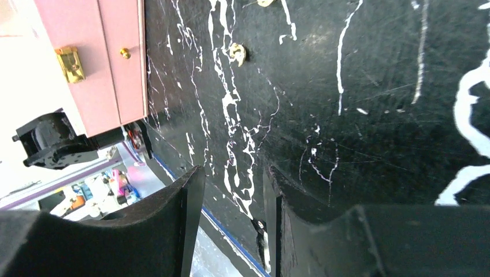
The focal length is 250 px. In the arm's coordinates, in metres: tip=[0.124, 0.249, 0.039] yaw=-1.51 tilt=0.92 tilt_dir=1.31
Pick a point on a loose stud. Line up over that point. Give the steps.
Loose stud: pixel (237, 53)
Spot straight below the gripper: (266, 152)
Offset right in the image ≈ -0.022 m
Offset up in the image ≈ 0.059 m
Image right, in the arm's axes = (cos(yaw), sin(yaw)) = (cos(-1.51), sin(-1.51)) = (0.061, -0.998)
Image up, in the arm's axes = (-sin(yaw), cos(yaw)) = (0.998, 0.061)
Move = offset right × image right + offset up × image up = -0.022 × (0.061, -0.998) + 0.059 × (0.998, 0.061) = (0.058, 0.026) m
Target = tip + move = (0.124, 0.249) + (0.058, 0.026) = (0.182, 0.275) m
Length of the move = √(0.058² + 0.026²) = 0.064 m
Lined up before moving (within 0.02 m)? 0.064 ≥ 0.02, so no
